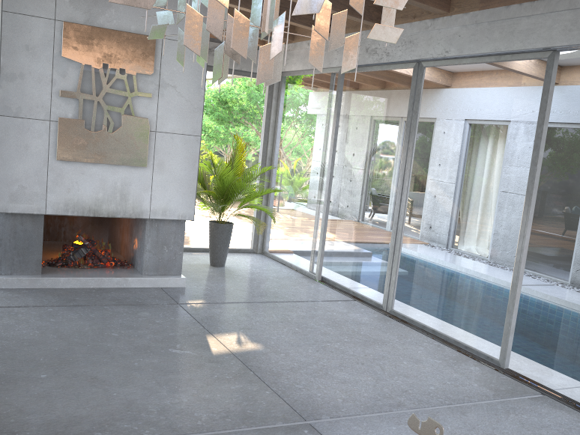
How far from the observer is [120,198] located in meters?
7.09

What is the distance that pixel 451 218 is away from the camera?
6490 mm

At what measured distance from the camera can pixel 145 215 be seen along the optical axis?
7.24 m

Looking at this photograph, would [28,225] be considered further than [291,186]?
No

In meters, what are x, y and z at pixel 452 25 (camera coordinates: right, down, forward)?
(1.55, -1.83, 6.37)

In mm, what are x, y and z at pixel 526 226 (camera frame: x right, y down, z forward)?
(2009, 77, 5616)

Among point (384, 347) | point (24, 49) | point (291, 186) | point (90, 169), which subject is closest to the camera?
point (384, 347)

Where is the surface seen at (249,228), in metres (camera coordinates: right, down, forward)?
(-0.61, 0.17, 10.17)

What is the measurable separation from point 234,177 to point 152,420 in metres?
5.15

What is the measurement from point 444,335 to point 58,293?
153 inches

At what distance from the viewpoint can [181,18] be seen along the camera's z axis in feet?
6.44

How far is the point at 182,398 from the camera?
4431 mm

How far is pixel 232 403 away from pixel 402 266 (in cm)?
325

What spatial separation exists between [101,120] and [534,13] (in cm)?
422

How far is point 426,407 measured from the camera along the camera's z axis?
15.5 feet

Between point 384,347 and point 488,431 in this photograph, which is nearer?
point 488,431

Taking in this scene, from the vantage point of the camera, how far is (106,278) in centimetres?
715

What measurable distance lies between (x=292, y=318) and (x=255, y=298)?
804 mm

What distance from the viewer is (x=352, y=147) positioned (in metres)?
8.19

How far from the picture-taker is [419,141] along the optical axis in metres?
7.01

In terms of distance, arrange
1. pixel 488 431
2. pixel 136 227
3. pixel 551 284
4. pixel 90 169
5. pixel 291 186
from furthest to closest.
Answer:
pixel 551 284 > pixel 291 186 > pixel 136 227 > pixel 90 169 > pixel 488 431

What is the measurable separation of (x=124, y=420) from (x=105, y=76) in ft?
13.0

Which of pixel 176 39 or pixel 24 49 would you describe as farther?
pixel 176 39
